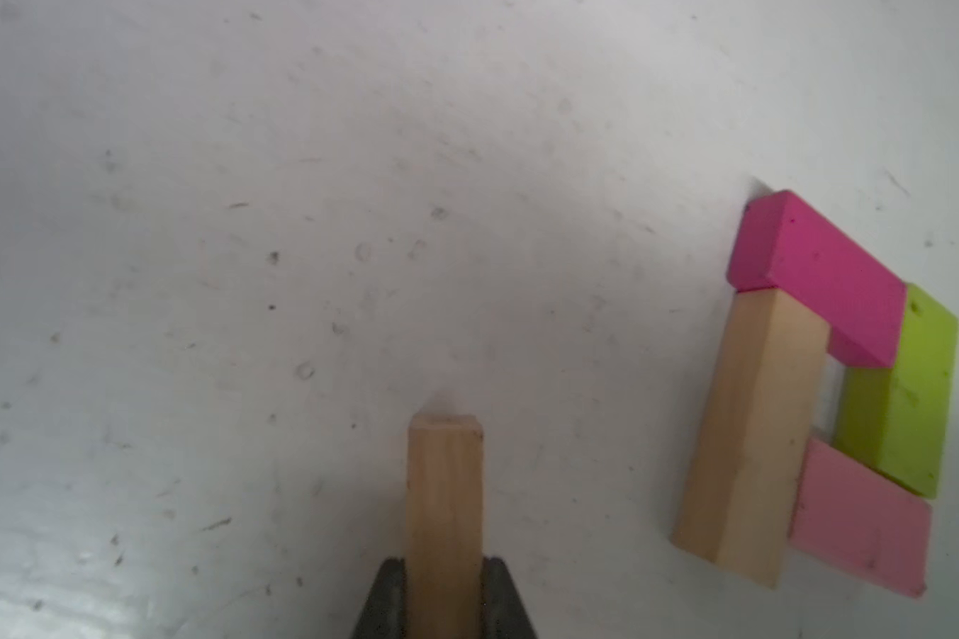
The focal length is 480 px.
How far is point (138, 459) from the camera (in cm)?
9.6
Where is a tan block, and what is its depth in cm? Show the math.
Position in the image: (444, 481)
Opposite edges: (404, 576), (481, 577)
Apparent size = sqrt((481 - 404)^2 + (577 - 576)^2) = 77 px
Physical size ≈ 1.4 cm
Depth = focal length * physical size / apparent size = 480 * 1.4 / 77 = 8.7 cm
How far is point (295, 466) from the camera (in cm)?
10.5
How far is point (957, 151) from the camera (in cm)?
20.3
